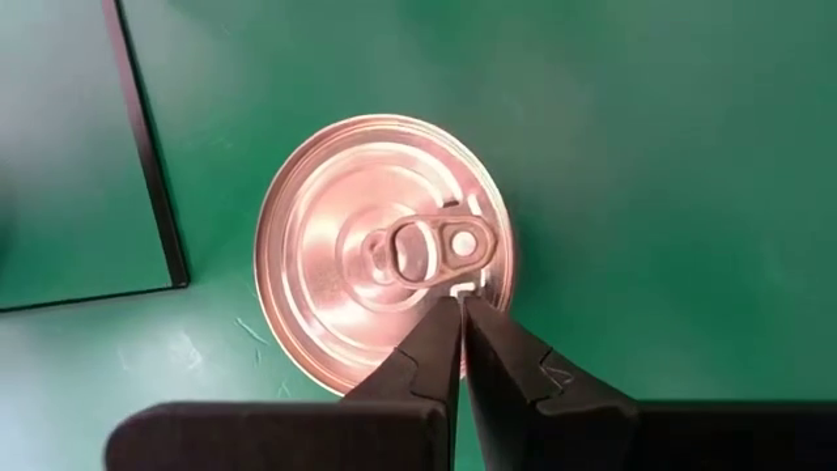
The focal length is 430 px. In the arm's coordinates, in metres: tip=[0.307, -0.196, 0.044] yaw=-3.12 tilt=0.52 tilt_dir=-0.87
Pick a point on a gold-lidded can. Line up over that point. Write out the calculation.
Gold-lidded can: pixel (383, 251)
Going straight down, the gripper lands at: (494, 297)
Error right in the picture ≈ -0.023 m
Error up in the picture ≈ 0.016 m
Picture right, in the arm's axes = (cos(yaw), sin(yaw)) = (cos(-3.12), sin(-3.12)) = (-1.000, -0.022)
Picture up, in the arm's axes = (-sin(yaw), cos(yaw)) = (0.022, -1.000)
Move = error right × picture right + error up × picture up = -0.023 × (-1.000, -0.022) + 0.016 × (0.022, -1.000) = (0.023, -0.015) m
New position = tip + move = (0.307, -0.196) + (0.023, -0.015) = (0.330, -0.211) m
Length of the move = √(0.023² + (-0.015)²) = 0.027 m
Lined up to begin with (within 0.02 m)? 0.027 ≥ 0.02, so no
